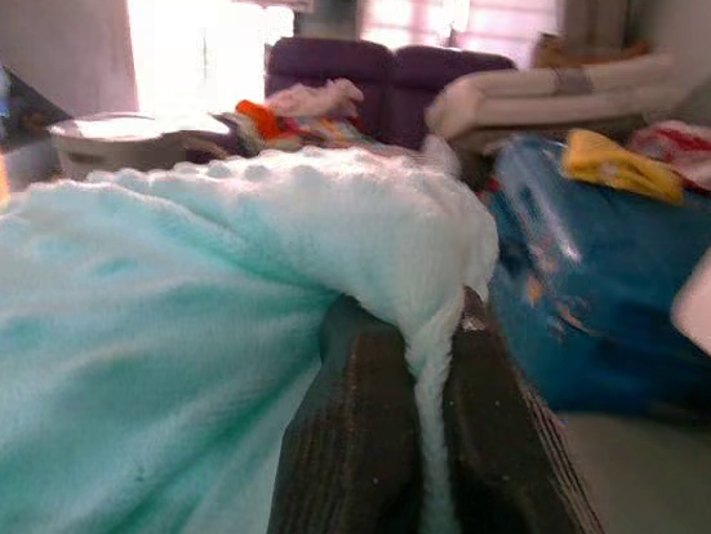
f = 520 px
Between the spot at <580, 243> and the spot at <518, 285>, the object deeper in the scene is the spot at <518, 285>.
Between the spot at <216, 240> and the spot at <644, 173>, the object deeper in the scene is the spot at <644, 173>.
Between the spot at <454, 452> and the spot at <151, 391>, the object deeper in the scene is the spot at <151, 391>.
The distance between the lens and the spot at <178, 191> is 133 mm.
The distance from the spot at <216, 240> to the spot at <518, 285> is 793 mm.
